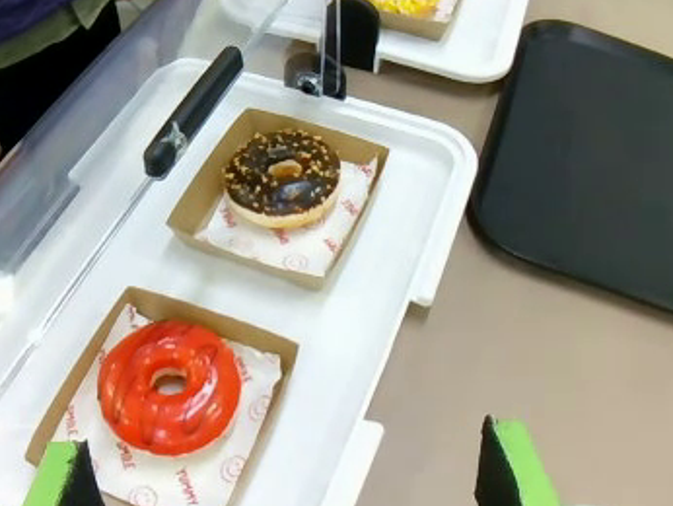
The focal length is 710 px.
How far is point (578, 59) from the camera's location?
0.712 m

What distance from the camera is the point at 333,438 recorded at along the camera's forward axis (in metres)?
0.447

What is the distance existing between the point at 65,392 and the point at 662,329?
1.461 feet

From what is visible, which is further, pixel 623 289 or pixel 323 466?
pixel 623 289

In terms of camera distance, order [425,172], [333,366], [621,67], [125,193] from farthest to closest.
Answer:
[621,67] > [425,172] > [333,366] > [125,193]

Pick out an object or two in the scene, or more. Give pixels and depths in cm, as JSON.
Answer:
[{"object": "table", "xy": [545, 401], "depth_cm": 47.8}]

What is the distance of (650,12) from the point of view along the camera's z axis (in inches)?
31.07

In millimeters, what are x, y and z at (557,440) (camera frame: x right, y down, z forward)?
(154, 128, 460)

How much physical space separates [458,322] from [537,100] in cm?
27.5

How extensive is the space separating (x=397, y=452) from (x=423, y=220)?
193mm

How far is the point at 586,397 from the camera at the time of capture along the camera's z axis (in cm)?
48.1

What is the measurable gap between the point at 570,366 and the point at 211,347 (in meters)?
0.258

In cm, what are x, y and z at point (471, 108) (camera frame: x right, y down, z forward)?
(13.0, -13.5, 65.3)

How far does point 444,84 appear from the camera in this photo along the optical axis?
67.0 centimetres

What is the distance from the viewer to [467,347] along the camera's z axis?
19.69 inches

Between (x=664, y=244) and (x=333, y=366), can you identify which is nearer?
(x=333, y=366)

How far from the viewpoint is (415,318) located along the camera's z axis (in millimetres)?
513

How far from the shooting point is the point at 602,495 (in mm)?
437
